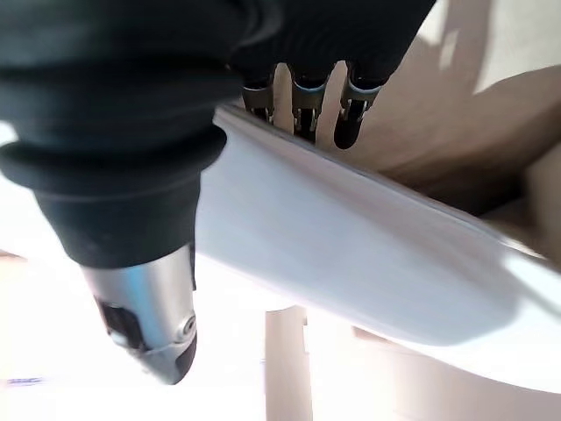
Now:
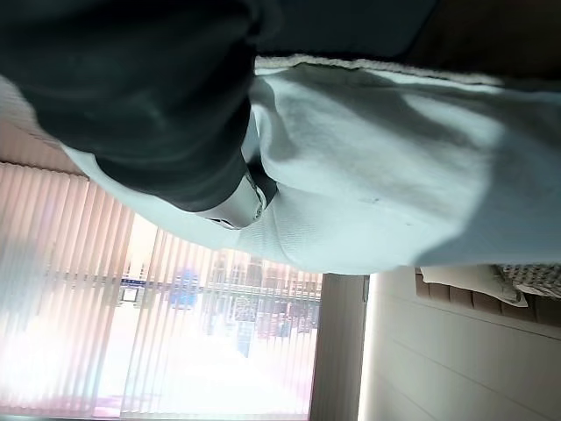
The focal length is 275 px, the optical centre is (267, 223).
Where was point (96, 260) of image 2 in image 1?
out of view
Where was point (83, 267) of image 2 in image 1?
out of view
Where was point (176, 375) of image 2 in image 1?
out of view
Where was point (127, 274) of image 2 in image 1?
[21, 372]
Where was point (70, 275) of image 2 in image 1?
out of view
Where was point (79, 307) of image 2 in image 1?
out of view
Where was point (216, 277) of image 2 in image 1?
hidden
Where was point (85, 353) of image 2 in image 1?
out of view
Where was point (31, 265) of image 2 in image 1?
out of view
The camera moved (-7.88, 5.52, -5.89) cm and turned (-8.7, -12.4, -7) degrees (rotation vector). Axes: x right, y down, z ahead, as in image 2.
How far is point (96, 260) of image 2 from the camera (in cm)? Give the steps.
Match in image 1: out of view, so can't triangulate
Depth ≈ 171.9 cm
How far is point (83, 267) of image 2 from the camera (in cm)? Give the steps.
Match in image 1: out of view, so can't triangulate
Depth ≈ 170.6 cm
